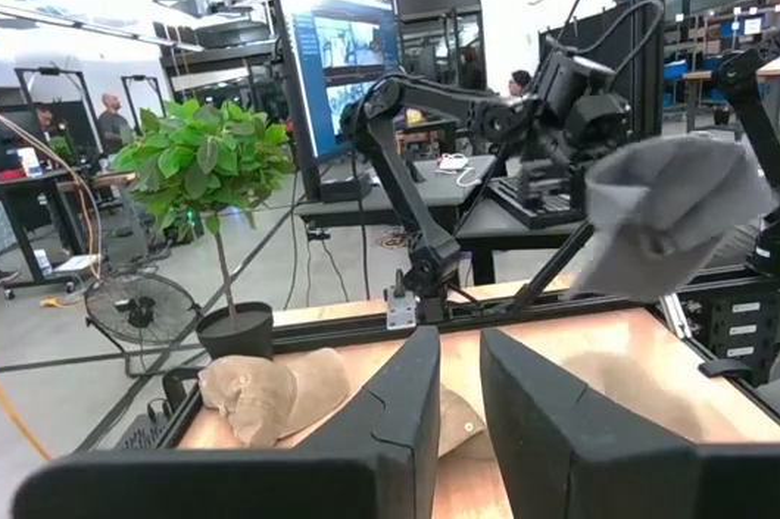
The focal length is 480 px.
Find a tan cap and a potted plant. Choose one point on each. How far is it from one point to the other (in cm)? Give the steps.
Tan cap: pixel (273, 396), depth ≈ 60.4 cm
Potted plant: pixel (206, 159), depth ≈ 57.4 cm
Gap across the image ≈ 30.3 cm
Depth gap = 60.4 − 57.4 = 3.0 cm
Total distance = √(gap across the image² + depth gap²) = √(30.3² + 3.0²) = 30.4 cm
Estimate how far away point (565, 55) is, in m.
0.57
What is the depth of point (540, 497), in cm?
6.9
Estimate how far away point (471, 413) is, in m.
0.50
